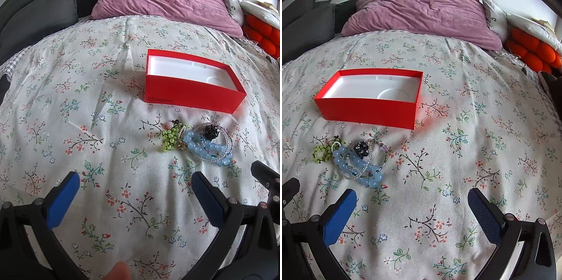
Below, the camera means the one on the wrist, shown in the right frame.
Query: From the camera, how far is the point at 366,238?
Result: 11.9 centimeters.
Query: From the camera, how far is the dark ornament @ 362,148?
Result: 17.5 centimeters.
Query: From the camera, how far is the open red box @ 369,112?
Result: 18.5 centimeters.
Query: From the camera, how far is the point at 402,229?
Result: 12.9 centimeters.
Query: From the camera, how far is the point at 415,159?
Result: 18.4 centimeters.
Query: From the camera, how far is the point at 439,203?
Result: 15.2 centimeters.
